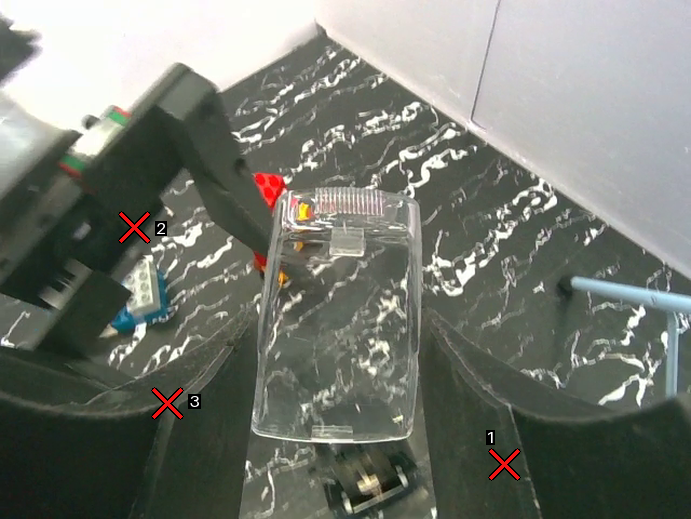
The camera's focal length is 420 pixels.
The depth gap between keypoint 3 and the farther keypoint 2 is 4.8 inches.
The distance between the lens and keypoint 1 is 2.6 inches.
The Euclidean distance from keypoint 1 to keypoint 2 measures 7.0 inches.
